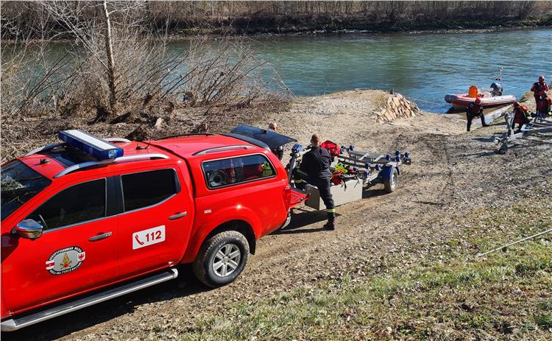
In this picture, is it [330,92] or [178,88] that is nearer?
[178,88]

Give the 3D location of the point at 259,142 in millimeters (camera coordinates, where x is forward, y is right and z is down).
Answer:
(7391, -242, -409)

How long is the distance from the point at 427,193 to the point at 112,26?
11.2 meters

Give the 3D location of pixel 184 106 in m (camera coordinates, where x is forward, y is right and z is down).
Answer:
(17.36, -3.15, -2.20)

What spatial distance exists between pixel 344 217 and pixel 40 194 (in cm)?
559

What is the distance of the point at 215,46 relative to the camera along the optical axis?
80.3 ft

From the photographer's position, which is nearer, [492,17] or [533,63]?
[533,63]

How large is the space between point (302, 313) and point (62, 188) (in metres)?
2.79

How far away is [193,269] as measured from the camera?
20.6 feet

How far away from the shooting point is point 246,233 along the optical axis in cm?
673

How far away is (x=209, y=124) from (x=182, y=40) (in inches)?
1004

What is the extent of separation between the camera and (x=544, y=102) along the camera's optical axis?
1529cm

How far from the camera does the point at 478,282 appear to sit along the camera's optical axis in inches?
224

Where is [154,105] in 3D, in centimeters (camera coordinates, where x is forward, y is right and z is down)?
(1619, -388, -207)

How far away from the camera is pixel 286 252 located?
25.1 feet

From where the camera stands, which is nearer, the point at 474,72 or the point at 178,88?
the point at 178,88

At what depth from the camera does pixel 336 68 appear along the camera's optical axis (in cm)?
3569

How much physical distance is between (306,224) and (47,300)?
15.9 ft

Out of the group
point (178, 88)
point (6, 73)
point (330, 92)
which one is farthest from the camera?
point (330, 92)

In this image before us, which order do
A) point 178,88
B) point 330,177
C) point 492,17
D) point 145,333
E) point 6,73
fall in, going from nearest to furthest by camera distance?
point 145,333 < point 330,177 < point 6,73 < point 178,88 < point 492,17

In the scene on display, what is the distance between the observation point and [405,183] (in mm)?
11422

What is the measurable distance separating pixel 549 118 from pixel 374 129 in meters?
5.43

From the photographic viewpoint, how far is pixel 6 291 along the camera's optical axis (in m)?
4.71
